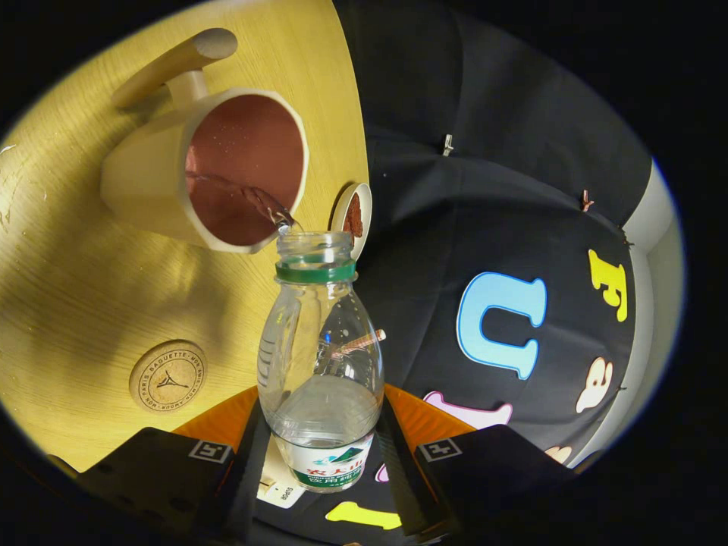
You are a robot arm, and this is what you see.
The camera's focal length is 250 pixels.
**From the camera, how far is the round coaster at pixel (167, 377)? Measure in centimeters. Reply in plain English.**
Relative to the camera, the round coaster at pixel (167, 377) sits at a depth of 16.7 cm.

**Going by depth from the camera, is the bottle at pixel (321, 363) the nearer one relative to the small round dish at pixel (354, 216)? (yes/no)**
Yes

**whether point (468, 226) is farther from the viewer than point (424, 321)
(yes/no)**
Yes

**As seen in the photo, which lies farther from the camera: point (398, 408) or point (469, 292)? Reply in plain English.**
As for point (398, 408) and point (469, 292), the farther away is point (469, 292).

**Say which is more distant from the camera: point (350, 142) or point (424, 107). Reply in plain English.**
Between point (424, 107) and point (350, 142), the one that lies farther from the camera is point (424, 107).

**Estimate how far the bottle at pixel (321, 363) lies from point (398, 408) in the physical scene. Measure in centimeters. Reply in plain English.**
Going straight from point (398, 408) to the bottle at pixel (321, 363) covers 5.3 cm.

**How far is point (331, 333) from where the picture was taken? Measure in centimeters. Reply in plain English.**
The depth of point (331, 333) is 9.6 cm.

